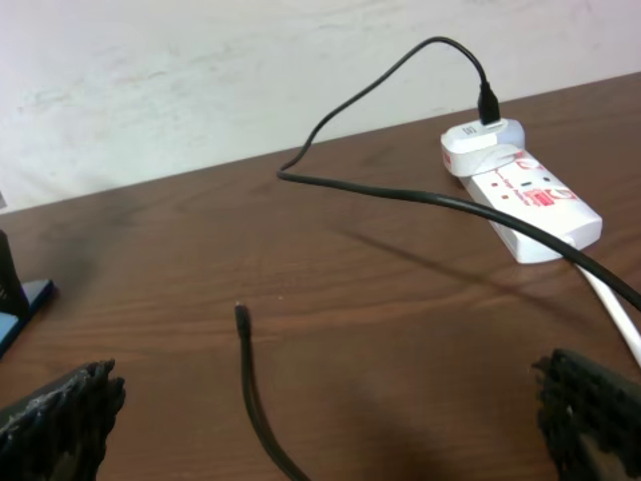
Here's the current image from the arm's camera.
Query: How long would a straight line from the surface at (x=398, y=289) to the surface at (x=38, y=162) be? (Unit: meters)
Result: 0.577 m.
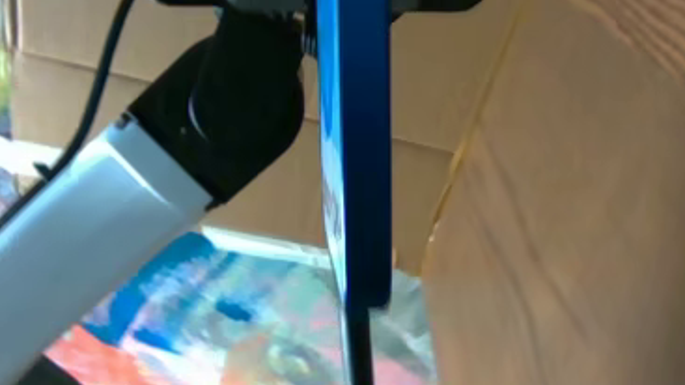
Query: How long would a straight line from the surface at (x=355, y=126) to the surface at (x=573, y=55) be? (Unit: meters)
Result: 0.543 m.
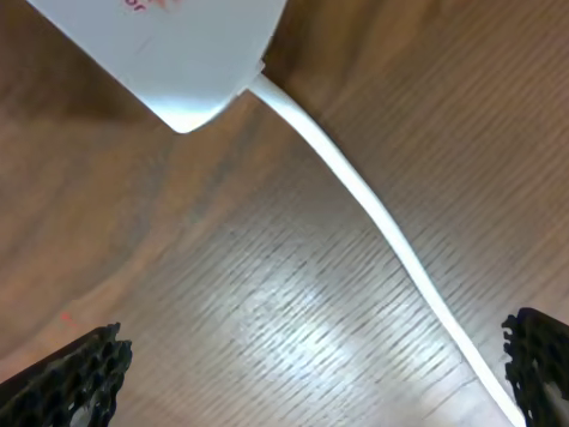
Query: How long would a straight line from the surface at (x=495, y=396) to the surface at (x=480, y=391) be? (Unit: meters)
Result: 0.010 m.
